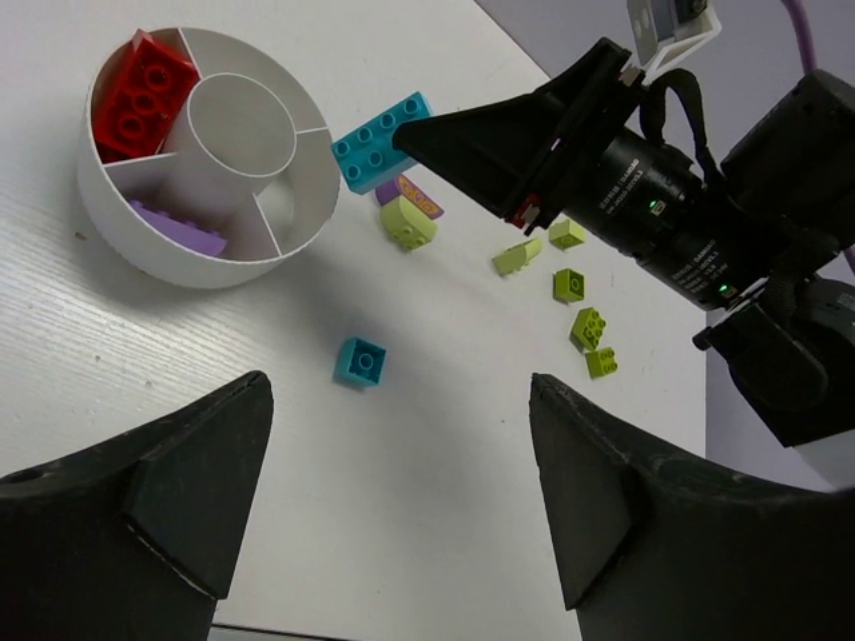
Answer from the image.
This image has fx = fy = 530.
**Suppose the small teal lego near column 361, row 361 and the purple lego near column 174, row 225 trade spots. Would the small teal lego near column 361, row 361 then be the one farther left in the image?**
yes

**From the camera's view, which of the two is not the leftmost: the red lego near column 140, row 91 or the small teal lego near column 361, row 361?**
the small teal lego

**If the left side of the image is trimmed away right up to the gripper, is the purple lego near column 174, row 225 removed?**
yes

**Suppose a radar at the camera lens pinged once. Would the echo off the red lego near column 140, row 91 arrive after the echo off the small teal lego near column 361, row 361?**
no

**If you slide a card upward over the picture from the bottom, which of the red lego near column 140, row 91 or the small teal lego near column 361, row 361 disappears later?**
the red lego

